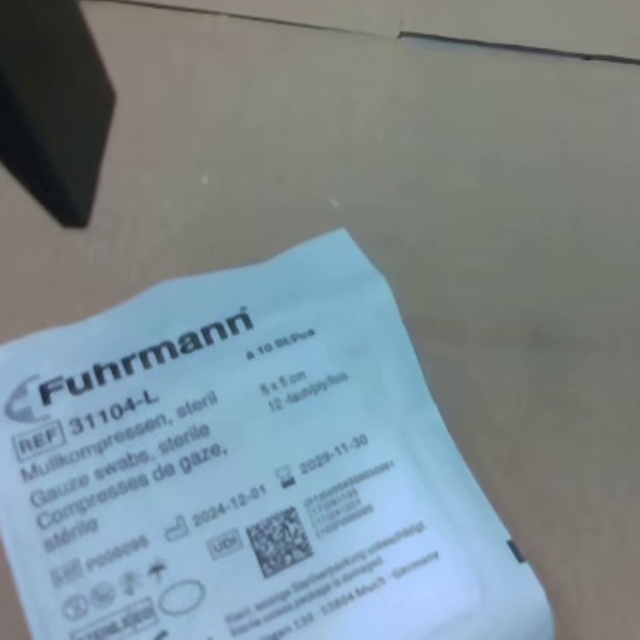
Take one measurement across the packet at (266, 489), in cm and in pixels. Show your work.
Physical span ≈ 7.0 cm
Endpoints: (12, 571), (447, 432)
Apparent span = √((447 − 12)² + (571 − 432)²) = 457 px
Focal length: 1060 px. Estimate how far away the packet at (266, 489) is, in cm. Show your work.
Depth = focal length × physical span ÷ apparent span = 1060 × 7.0 ÷ 457 = 16.2 cm
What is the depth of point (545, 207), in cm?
23.4
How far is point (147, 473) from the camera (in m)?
0.169
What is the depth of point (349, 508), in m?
0.170
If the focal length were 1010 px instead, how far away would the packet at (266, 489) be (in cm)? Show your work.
Depth = focal length × physical span ÷ apparent span = 1010 × 7.0 ÷ 457 = 15.5 cm
